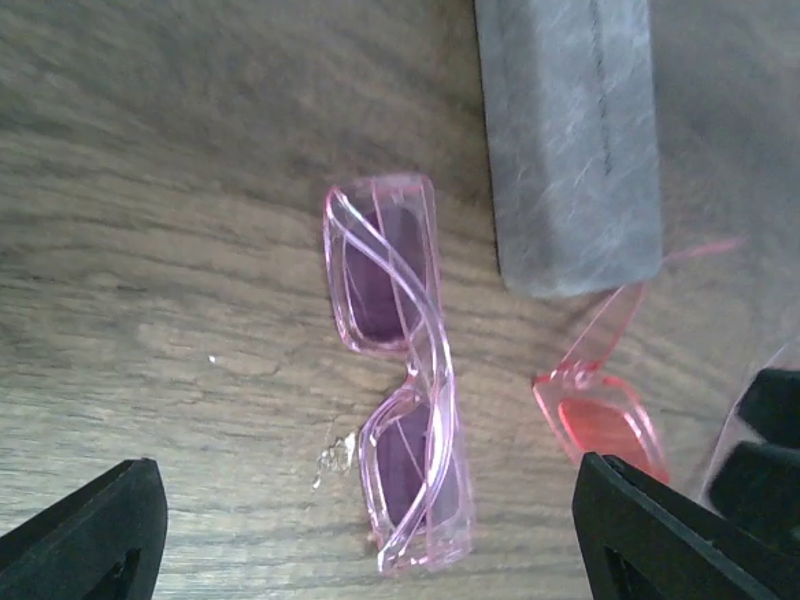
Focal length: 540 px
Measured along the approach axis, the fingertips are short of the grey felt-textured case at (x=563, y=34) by 14.5 centimeters.
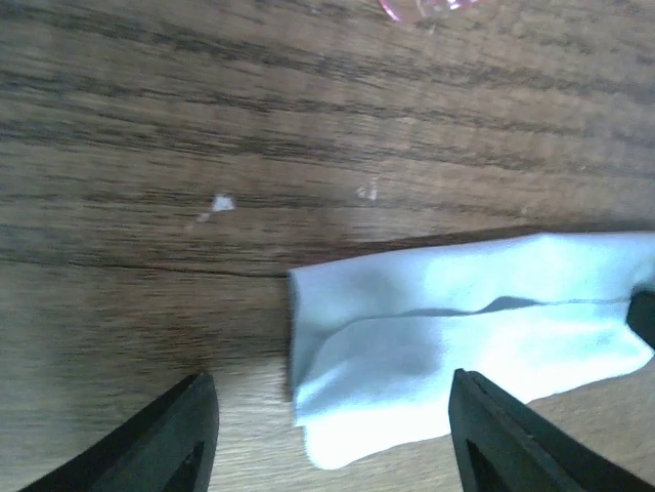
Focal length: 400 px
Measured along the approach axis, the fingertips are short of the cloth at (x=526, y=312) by 2.9 centimeters.
